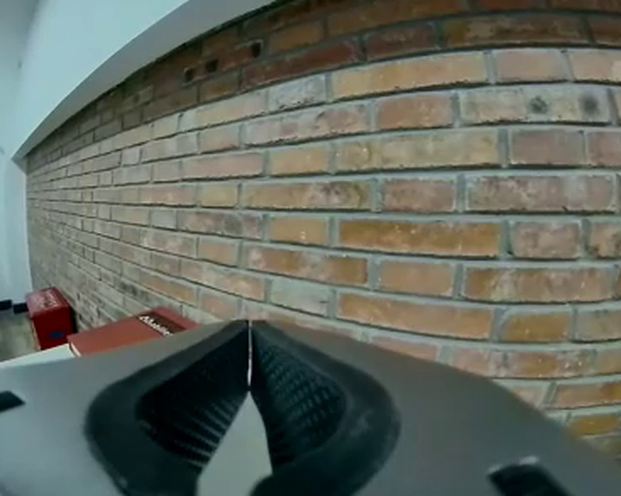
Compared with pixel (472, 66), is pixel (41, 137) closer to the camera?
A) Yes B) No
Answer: B) No
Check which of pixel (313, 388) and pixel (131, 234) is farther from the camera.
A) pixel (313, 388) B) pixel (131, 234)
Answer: B) pixel (131, 234)
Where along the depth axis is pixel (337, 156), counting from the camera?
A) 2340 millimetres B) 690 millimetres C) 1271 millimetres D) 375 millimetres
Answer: D) 375 millimetres
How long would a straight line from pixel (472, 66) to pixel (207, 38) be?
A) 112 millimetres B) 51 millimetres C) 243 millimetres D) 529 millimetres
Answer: D) 529 millimetres
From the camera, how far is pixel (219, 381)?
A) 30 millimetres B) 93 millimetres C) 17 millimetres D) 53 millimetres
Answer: B) 93 millimetres
